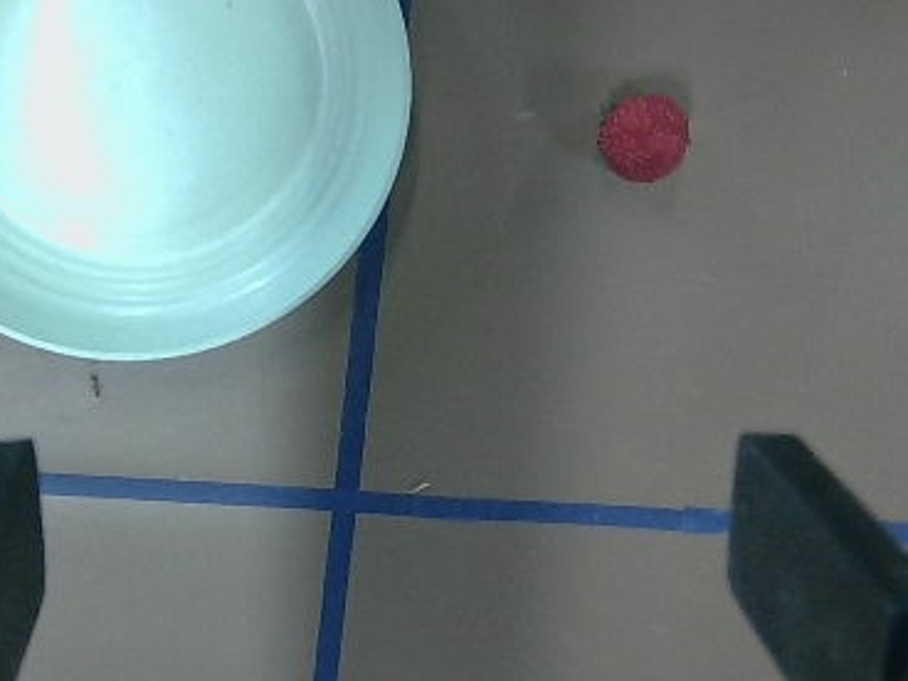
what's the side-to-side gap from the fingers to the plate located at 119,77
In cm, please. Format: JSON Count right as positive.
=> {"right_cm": -8.3}
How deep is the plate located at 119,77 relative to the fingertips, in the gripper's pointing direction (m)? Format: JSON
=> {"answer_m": 0.264}
